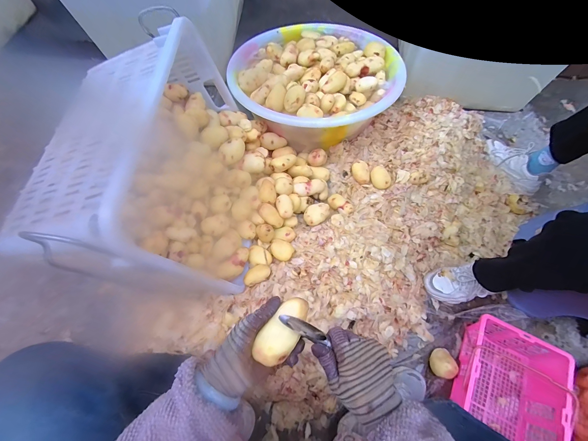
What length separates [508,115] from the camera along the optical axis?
114.1 cm

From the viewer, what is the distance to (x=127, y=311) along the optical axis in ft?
2.278

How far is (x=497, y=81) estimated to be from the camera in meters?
1.031

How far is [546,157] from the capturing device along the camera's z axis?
81.8cm

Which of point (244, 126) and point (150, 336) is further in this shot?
point (244, 126)

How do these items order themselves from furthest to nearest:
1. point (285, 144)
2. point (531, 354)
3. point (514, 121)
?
point (514, 121), point (285, 144), point (531, 354)

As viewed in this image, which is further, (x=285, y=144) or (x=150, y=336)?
(x=285, y=144)

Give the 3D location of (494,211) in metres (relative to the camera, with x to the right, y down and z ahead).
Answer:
(0.671, -0.029, 0.840)

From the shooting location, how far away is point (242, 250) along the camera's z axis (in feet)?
2.360

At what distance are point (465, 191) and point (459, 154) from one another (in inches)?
5.24

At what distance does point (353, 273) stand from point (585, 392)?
22.89 inches

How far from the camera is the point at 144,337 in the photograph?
64.8cm

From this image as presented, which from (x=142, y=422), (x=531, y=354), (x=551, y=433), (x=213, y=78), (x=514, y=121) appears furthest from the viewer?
(x=514, y=121)

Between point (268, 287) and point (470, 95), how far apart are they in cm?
116.7

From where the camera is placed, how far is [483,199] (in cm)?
84.7

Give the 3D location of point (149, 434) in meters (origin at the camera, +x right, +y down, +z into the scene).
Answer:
(-0.155, 0.231, 0.270)

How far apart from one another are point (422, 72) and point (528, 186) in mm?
630

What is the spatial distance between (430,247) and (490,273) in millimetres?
212

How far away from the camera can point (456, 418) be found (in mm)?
454

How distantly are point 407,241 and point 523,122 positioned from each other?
0.902 metres

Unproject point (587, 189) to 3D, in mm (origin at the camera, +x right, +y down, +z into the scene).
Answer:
(1078, -115, 921)

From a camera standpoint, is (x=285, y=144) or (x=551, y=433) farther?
(x=285, y=144)

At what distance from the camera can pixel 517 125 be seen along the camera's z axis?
1.103m
